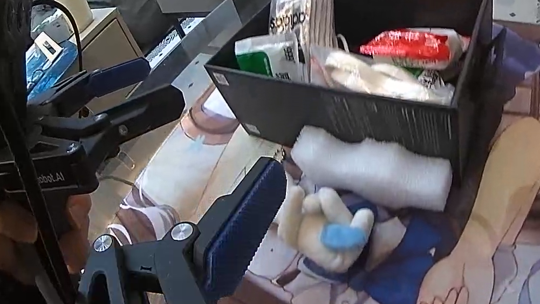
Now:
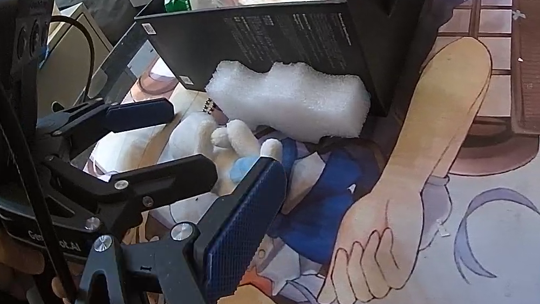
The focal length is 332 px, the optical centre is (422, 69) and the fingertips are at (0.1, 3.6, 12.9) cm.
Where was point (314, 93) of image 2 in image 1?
[408, 173]
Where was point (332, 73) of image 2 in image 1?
[423, 154]
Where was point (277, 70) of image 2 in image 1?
[370, 146]
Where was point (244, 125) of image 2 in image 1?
[336, 195]
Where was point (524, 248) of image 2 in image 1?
out of view
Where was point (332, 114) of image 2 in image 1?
[423, 192]
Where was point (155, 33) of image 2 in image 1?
[227, 85]
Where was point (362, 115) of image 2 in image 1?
[447, 192]
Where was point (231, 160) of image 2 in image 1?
[319, 223]
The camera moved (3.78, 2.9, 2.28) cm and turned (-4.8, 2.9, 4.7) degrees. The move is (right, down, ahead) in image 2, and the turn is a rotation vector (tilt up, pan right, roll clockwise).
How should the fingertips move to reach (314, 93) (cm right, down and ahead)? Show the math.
Match in image 1: (408, 173)
Lens distortion: small
With the camera's turn undone = (408, 173) rotated by (4.8, -2.9, -4.7) degrees = (399, 145)
Parallax in x = 399 − 314 = 85 px
Pixels from centre = 399 − 422 = -23 px
Depth = (focal length × move right − pixels from centre × move ahead) / parallax = (332 × 3.78 − (-23) × 2.28) / 85 = (1254.96 − (-52.44)) / 85 = 1307.4 / 85 = 15.4 cm
Right of the camera ≈ -5.2 cm
Down from the camera ≈ 1.1 cm
From the fingertips = (right, down, depth) − fingertips = (-5.2, 1.1, 15.4) − (0.1, 3.6, 12.9) = (-5.3, -2.5, 2.5) cm
Between the fingers? no
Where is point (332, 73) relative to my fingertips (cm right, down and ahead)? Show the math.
Match in image 1: (423, 154)
Lens distortion: small
With the camera's turn undone = (423, 154) rotated by (4.8, -2.9, -4.7) degrees = (412, 125)
Parallax in x = 412 − 332 = 80 px
Pixels from centre = 412 − 422 = -10 px
Depth = (focal length × move right − pixels from centre × move ahead) / parallax = (332 × 3.78 − (-10) × 2.28) / 80 = (1254.96 − (-22.8)) / 80 = 1277.76 / 80 = 16.0 cm
Right of the camera = (x − centre x) × depth / focal length = (332 − 422) × 16.0 / 332 = -4.3 cm
Down from the camera = (y − centre y) × depth / focal length = (73 − 69) × 16.0 / 332 = 0.2 cm
From the fingertips = (right, down, depth) − fingertips = (-4.3, 0.2, 16.0) − (0.1, 3.6, 12.9) = (-4.4, -3.4, 3.1) cm
Between the fingers? no
